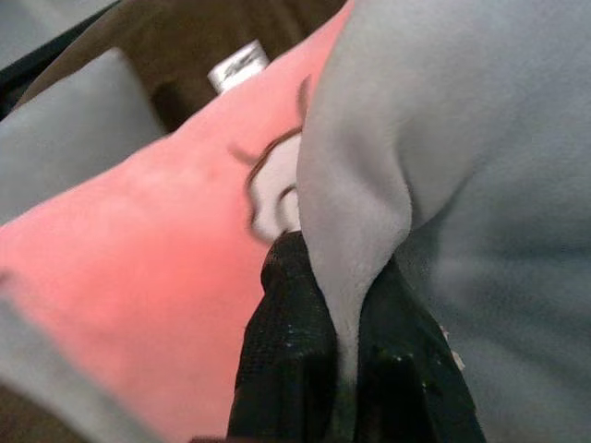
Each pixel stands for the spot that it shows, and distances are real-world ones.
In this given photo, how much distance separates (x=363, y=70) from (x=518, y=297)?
65 mm

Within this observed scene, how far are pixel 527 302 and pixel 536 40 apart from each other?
0.058 m

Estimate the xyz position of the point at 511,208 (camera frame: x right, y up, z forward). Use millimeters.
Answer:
(47, 3, 83)

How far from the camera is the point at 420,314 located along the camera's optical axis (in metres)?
0.062

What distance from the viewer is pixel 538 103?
0.232 feet

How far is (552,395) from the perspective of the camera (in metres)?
0.086

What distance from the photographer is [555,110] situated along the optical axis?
71mm

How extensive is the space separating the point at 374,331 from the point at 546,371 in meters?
0.055

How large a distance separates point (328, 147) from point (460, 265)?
0.049 metres

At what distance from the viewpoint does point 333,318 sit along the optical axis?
64 millimetres

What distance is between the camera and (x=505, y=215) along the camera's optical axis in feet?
0.278

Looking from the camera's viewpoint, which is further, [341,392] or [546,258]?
[546,258]

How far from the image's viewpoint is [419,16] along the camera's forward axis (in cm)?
6.5

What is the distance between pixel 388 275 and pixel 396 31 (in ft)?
0.140

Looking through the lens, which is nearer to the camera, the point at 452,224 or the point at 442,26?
the point at 442,26

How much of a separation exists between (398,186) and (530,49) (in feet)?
0.108

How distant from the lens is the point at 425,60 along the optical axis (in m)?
0.066

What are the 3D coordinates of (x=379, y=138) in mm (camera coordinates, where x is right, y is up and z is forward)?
(15, 15, 68)

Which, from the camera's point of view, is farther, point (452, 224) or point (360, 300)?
point (452, 224)

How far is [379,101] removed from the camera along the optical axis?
2.65 inches

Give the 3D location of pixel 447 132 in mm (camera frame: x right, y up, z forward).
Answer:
(28, 17, 72)
